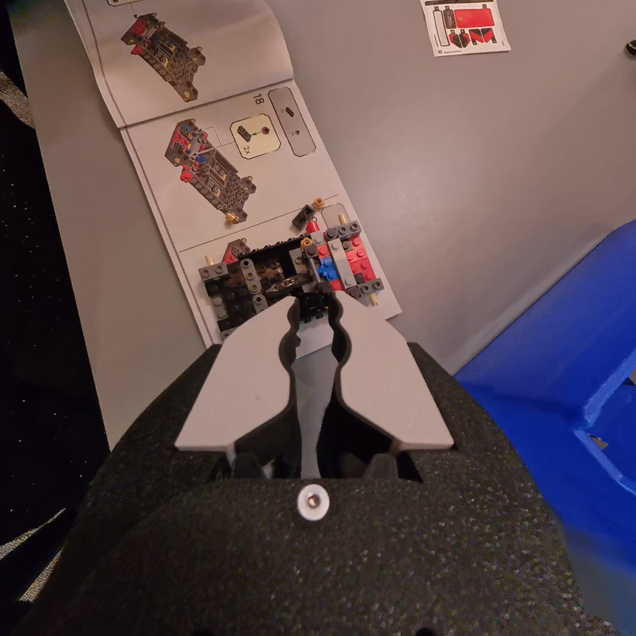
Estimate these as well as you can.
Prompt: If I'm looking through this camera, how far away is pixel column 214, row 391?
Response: 0.077 meters

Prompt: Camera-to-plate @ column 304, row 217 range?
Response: 0.179 meters

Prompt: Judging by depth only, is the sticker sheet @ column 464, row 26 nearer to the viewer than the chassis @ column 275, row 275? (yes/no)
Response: no

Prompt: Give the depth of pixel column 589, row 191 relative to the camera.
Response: 0.209 meters

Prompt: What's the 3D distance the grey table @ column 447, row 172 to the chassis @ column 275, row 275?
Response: 0.152 meters

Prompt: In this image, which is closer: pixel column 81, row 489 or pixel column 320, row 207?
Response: pixel column 320, row 207

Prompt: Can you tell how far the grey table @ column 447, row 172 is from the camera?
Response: 0.201 meters

